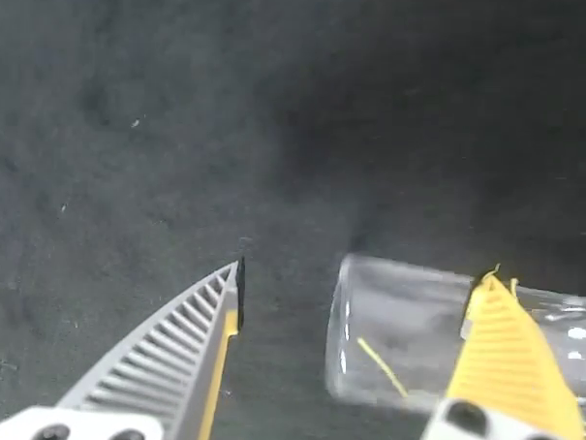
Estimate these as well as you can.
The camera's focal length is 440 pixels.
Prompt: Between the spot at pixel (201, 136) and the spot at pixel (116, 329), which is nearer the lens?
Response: The spot at pixel (201, 136)

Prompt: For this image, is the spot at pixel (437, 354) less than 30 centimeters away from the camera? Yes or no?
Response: Yes

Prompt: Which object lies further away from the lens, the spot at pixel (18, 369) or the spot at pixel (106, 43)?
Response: The spot at pixel (18, 369)

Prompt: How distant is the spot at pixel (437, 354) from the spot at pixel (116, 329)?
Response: About 12.2 centimeters

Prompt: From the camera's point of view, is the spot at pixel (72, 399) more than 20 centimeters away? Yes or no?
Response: No

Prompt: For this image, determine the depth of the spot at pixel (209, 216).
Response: About 15.0 centimeters

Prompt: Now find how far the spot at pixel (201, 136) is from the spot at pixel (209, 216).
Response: About 2.7 centimeters

